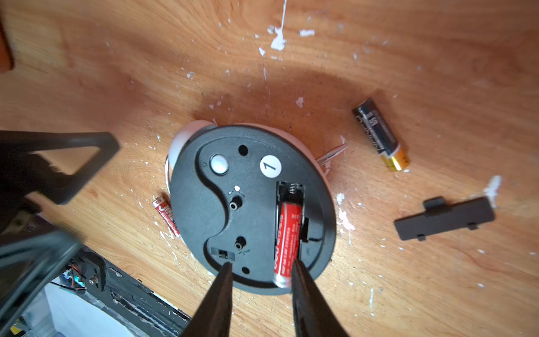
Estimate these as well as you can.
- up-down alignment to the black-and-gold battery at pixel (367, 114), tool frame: 6 centimeters up.
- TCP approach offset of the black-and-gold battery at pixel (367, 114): 6 centimeters.
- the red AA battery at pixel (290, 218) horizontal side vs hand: Right.
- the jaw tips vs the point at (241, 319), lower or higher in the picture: Higher.
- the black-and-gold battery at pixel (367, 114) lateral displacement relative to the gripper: 7 centimeters to the right.
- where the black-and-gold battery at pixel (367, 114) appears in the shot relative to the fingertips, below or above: Above.
